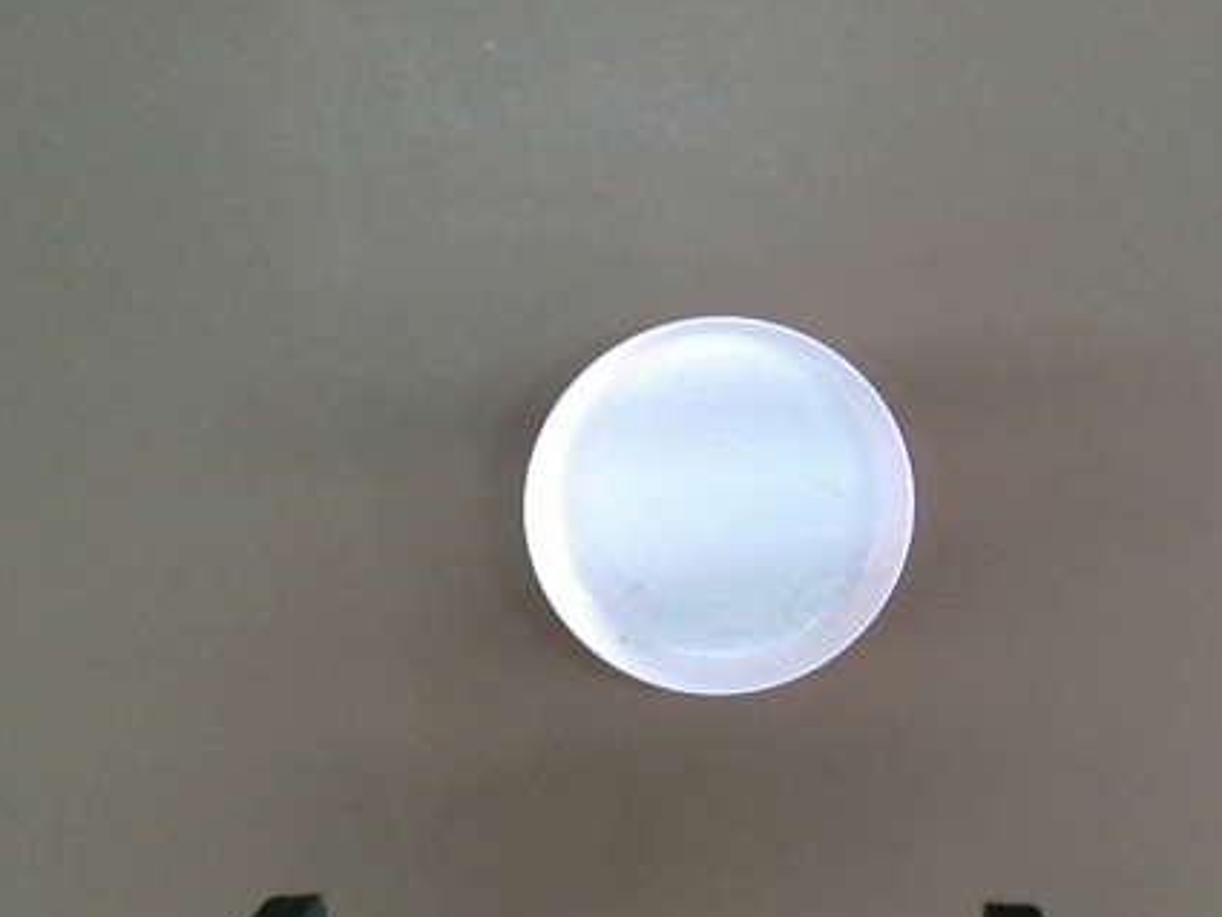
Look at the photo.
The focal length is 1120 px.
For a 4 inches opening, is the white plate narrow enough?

no

